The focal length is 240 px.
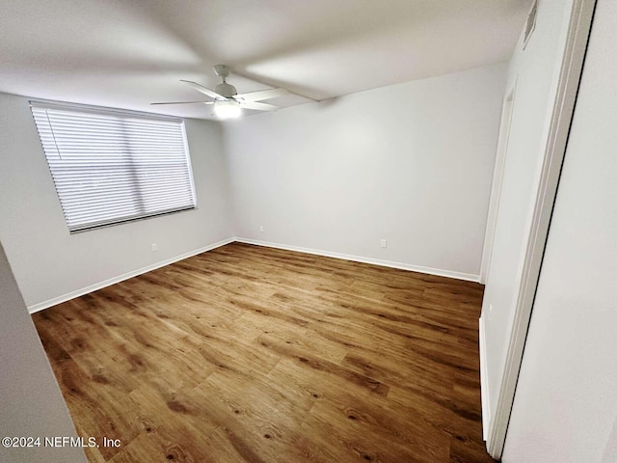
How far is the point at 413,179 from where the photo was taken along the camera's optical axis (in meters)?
3.04

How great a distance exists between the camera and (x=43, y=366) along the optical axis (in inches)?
24.2

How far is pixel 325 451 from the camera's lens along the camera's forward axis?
127cm

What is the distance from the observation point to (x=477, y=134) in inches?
102

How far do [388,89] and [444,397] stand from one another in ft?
10.3

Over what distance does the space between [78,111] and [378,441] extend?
4.43m

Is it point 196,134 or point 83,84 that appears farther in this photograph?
point 196,134

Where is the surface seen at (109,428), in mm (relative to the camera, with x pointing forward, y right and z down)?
(1432, -1185, 1173)

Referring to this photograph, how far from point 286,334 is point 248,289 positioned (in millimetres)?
1044

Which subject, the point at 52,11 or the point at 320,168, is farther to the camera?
the point at 320,168

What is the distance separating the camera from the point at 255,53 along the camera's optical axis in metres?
1.87

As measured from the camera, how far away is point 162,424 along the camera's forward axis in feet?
4.74

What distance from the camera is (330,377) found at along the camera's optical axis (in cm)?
172

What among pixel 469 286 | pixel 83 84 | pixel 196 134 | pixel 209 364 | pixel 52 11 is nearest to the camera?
pixel 52 11

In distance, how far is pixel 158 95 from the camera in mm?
2789

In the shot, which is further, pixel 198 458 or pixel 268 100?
pixel 268 100

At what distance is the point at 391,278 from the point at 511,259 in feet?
6.41

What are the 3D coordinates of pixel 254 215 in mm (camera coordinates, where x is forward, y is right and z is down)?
(4742, -1074, -314)

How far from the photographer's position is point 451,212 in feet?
9.52

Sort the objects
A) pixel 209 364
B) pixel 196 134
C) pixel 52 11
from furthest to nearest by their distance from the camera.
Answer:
pixel 196 134
pixel 209 364
pixel 52 11

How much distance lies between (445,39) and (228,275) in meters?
3.47

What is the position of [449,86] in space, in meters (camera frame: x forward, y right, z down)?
(2.61, 1.53, -1.57)

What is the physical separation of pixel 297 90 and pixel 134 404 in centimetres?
331
